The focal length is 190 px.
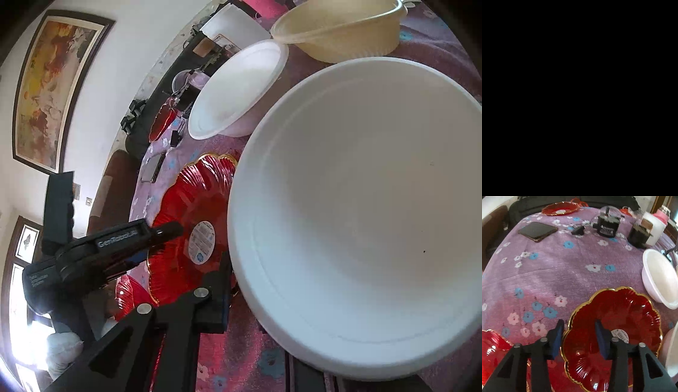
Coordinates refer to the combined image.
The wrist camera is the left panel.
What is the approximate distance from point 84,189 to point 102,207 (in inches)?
46.30

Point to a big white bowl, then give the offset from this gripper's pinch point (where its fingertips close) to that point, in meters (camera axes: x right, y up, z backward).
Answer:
[361, 210], offset (0.065, 0.035, 0.047)

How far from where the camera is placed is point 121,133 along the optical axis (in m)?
1.454

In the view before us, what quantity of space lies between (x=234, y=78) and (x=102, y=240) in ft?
0.709

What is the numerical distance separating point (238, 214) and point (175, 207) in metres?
0.135

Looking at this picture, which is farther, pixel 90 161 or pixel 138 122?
pixel 90 161

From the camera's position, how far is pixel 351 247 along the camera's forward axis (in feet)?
0.271

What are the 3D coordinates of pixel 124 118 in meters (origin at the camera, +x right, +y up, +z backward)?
(-1.024, 0.814, -1.306)

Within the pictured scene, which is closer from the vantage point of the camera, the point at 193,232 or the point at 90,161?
the point at 193,232

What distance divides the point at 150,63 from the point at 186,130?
138.2cm

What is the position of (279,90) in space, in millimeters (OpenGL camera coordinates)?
(33, 94, -124)

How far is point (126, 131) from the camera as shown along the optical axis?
52.20 inches

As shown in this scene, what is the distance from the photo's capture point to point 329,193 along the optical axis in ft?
0.307

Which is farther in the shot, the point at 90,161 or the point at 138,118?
the point at 90,161

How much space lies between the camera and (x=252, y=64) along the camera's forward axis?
0.527 ft

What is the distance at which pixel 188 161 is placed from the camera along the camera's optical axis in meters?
0.275

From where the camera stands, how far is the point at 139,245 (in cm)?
13.8

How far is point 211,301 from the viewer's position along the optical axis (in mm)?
73
